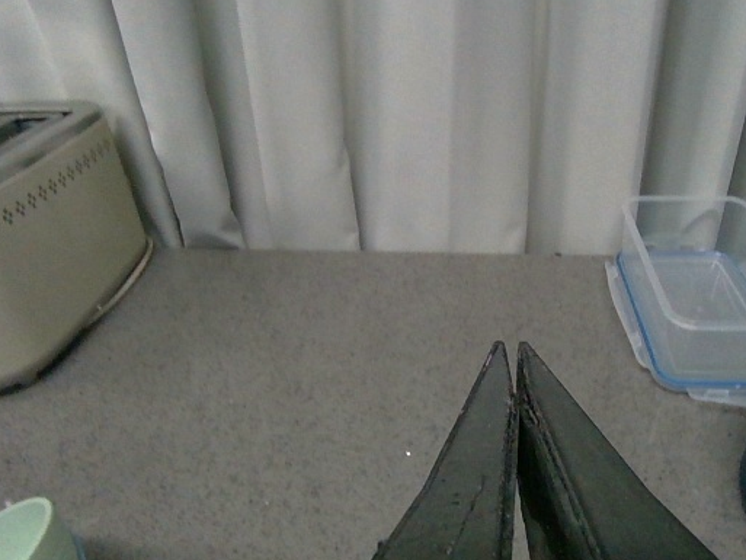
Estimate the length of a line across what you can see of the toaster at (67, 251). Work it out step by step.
Real size ≈ 23.8 cm
Opposite edges: (67, 103), (67, 345)
Size in pixels = 345 - 103 = 242 px
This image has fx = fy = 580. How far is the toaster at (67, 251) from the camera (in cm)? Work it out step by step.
Depth = focal length · real size / size in pixels = 580 · 23.8 / 242 = 57.0 cm
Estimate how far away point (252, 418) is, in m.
0.459
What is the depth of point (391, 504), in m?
0.392
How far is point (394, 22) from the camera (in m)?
0.545
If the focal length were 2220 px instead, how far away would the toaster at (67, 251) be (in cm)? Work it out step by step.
Depth = focal length · real size / size in pixels = 2220 · 23.8 / 242 = 218.3 cm
